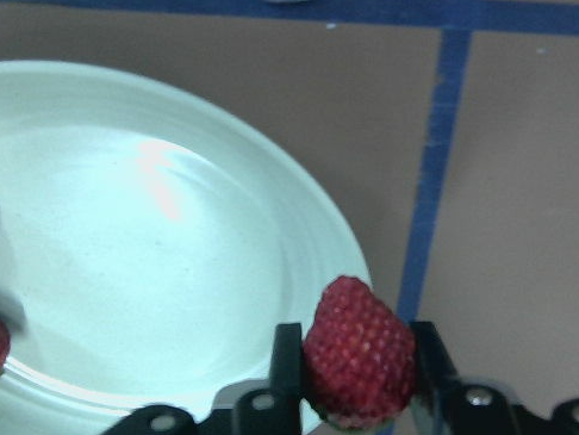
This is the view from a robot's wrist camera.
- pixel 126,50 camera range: 7.0 inches
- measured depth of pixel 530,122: 7.5 inches
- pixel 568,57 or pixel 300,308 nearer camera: pixel 568,57
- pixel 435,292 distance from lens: 9.3 inches
